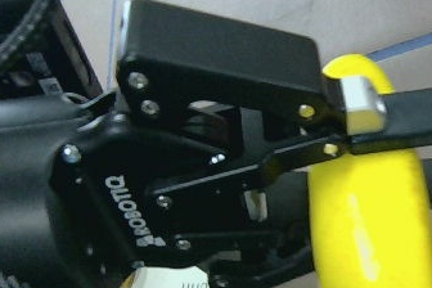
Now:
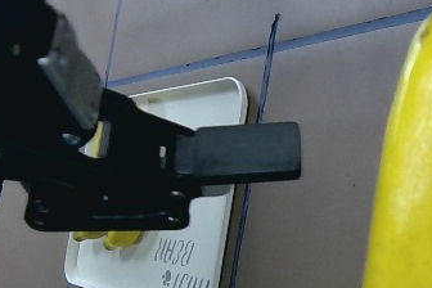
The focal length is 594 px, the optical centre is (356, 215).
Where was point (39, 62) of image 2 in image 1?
moved
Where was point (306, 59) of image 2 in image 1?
hidden
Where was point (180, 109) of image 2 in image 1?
hidden
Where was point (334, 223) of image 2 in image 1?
hidden
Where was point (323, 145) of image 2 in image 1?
hidden
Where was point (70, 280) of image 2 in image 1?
out of view
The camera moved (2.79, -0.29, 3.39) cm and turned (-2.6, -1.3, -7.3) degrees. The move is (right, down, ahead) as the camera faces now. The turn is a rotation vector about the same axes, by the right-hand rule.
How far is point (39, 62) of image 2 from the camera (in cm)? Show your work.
Match in image 1: it moved, so can't triangulate
Depth ≈ 19.1 cm
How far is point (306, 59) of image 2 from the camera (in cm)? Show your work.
Match in image 1: hidden, so can't triangulate
Depth ≈ 57.8 cm
